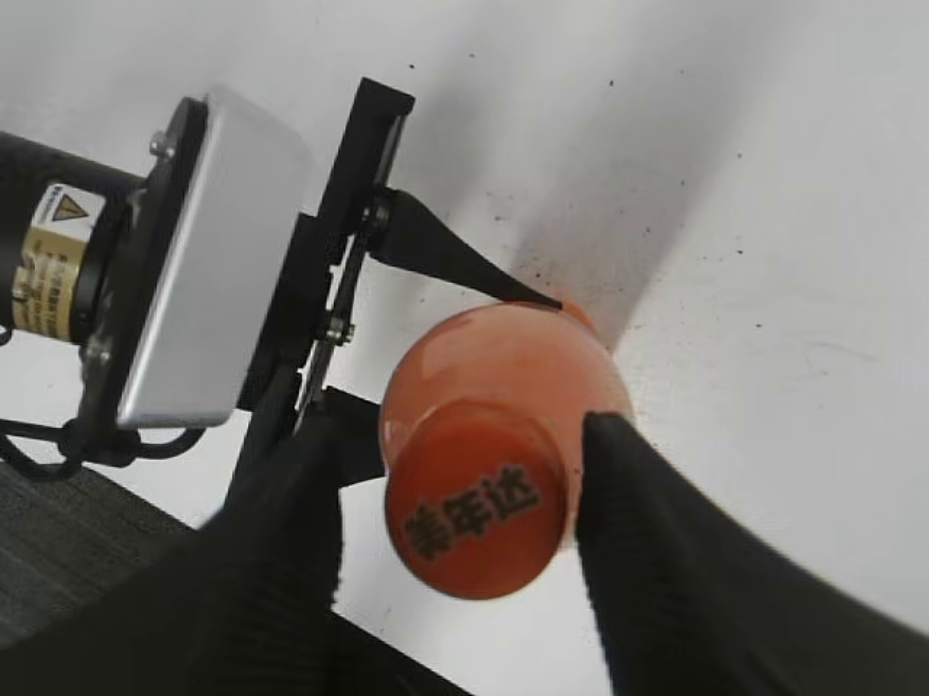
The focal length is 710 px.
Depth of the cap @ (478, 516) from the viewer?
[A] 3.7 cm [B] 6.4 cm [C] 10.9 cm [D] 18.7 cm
C
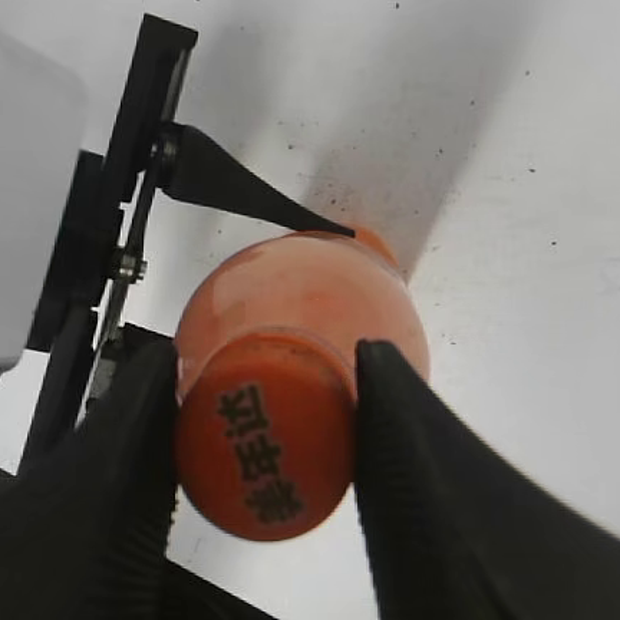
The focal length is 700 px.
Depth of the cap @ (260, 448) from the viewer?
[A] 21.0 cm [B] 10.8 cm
B
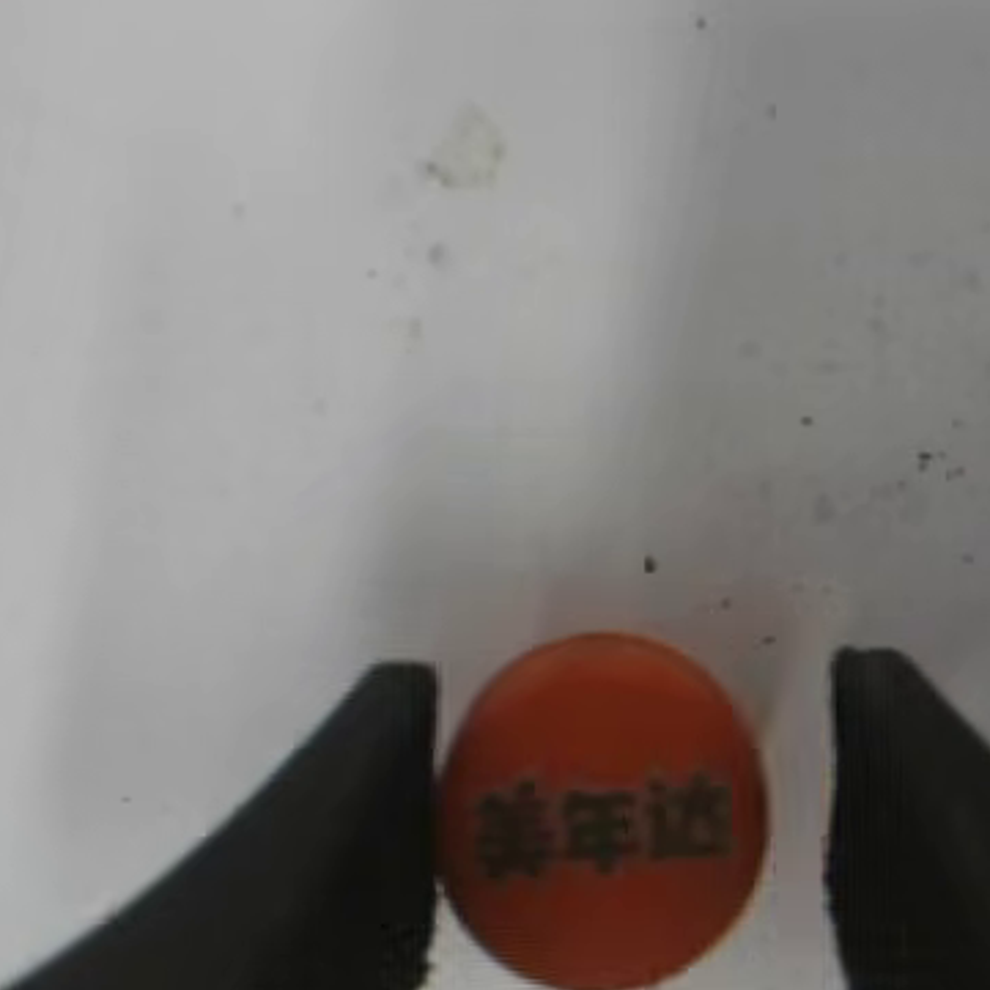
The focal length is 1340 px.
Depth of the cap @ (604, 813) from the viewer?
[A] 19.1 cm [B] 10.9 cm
B
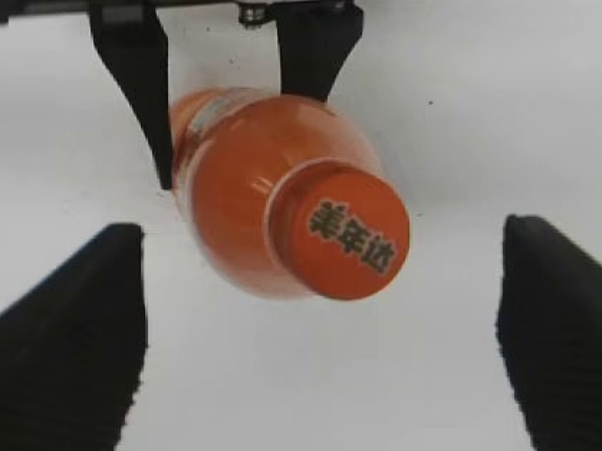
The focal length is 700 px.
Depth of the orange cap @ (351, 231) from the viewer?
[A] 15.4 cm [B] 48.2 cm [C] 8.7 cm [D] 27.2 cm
A
